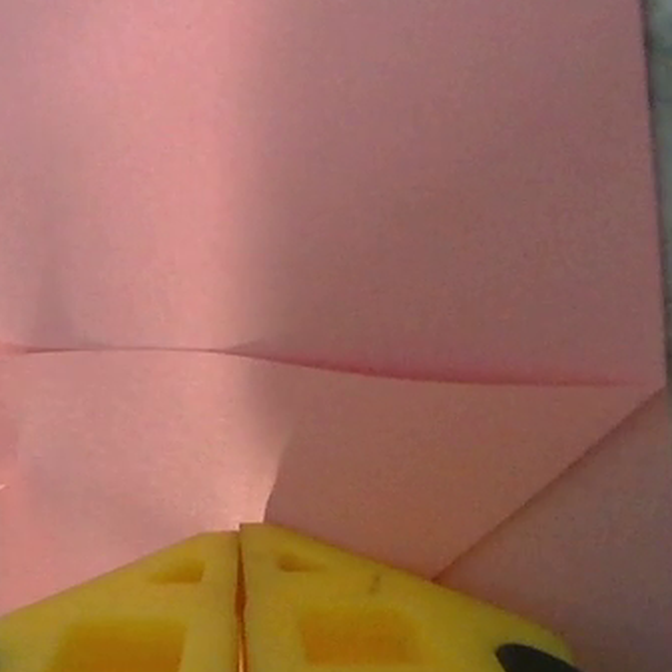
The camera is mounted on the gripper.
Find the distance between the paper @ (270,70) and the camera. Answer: 0.076 m
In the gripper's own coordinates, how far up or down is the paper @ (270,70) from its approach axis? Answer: up by 0.057 m
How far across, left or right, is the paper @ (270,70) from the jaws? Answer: right by 0.002 m
